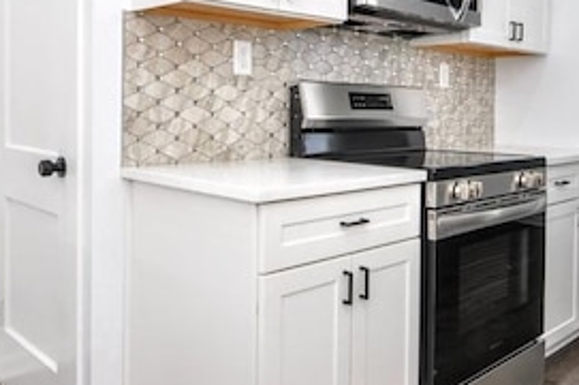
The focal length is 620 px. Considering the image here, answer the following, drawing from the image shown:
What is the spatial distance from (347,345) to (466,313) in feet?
1.80

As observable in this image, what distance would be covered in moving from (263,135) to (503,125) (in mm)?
1766

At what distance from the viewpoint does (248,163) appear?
217 cm

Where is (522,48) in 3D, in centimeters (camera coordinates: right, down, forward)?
(120, -74, 304)

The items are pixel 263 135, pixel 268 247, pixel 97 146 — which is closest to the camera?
pixel 268 247

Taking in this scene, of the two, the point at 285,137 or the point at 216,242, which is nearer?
the point at 216,242

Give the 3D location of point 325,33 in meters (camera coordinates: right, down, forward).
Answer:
(0.16, -0.67, 2.53)

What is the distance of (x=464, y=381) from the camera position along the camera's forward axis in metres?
2.12

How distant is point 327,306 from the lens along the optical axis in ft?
5.59

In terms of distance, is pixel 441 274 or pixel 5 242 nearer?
pixel 441 274

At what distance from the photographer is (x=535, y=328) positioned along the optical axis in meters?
2.46

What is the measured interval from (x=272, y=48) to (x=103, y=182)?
814 millimetres

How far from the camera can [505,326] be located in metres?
2.29

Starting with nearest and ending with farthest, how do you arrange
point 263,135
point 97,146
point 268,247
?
1. point 268,247
2. point 97,146
3. point 263,135

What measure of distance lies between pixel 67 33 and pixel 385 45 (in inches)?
55.4

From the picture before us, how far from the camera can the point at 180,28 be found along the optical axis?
2085 millimetres

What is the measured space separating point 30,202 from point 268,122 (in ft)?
2.92

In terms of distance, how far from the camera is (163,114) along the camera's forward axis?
2078 millimetres

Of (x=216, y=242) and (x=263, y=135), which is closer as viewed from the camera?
(x=216, y=242)

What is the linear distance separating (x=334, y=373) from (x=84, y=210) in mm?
896

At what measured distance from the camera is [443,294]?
1984 mm

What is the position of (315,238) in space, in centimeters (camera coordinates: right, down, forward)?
(7, 11, 165)

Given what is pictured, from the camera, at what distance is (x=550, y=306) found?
2.66 metres
